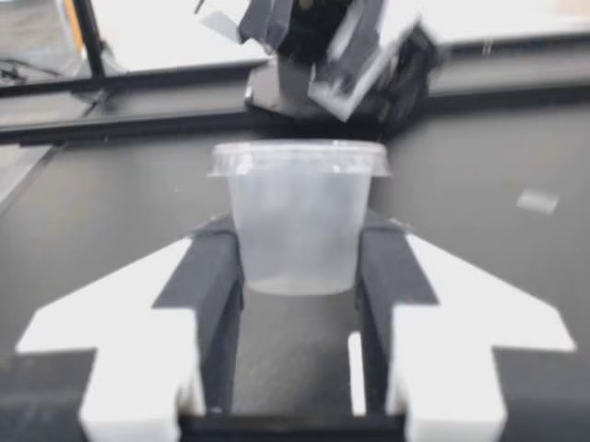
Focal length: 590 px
Q: Pixel (300, 371) or pixel (230, 92), which one's closer?
A: pixel (300, 371)
Q: Estimate depth: pixel (188, 215). Report lengths in cm. Just the number.
A: 49.7
Q: What's the distance to pixel (333, 376) from the camera position in cm? Just the number.
A: 32.1
Q: Going by depth from the camera, is pixel (19, 199) the nearer one relative to pixel (472, 40)?
A: yes
Q: Tell me how far into the scene pixel (61, 88) sits, measured from the camera. Report lengths in cm. Just the number.
A: 84.2
Q: Any idea how far pixel (230, 92) is from pixel (61, 88) in cm? Just the number.
A: 25.9
Q: Pixel (333, 376) from pixel (188, 215), distance in cm? Just the number.
A: 22.7
